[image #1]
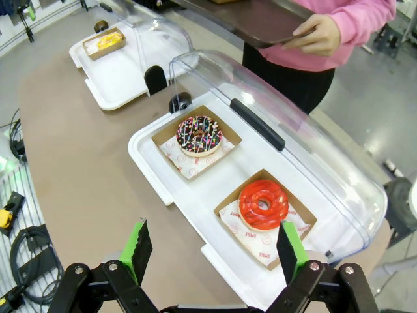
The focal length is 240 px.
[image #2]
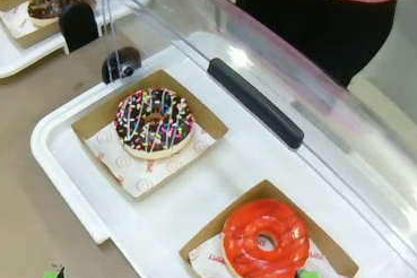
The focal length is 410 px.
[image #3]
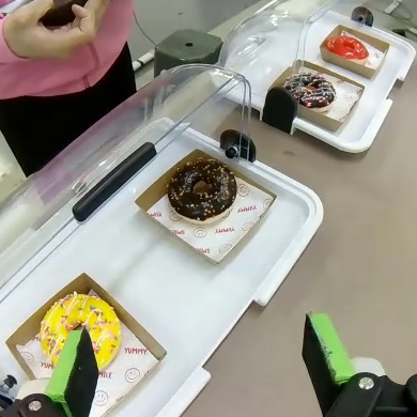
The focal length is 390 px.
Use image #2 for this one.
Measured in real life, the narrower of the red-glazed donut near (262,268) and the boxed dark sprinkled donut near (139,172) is the red-glazed donut.
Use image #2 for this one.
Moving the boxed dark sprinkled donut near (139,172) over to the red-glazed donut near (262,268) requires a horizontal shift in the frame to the right.
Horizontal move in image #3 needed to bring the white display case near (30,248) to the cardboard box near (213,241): right.
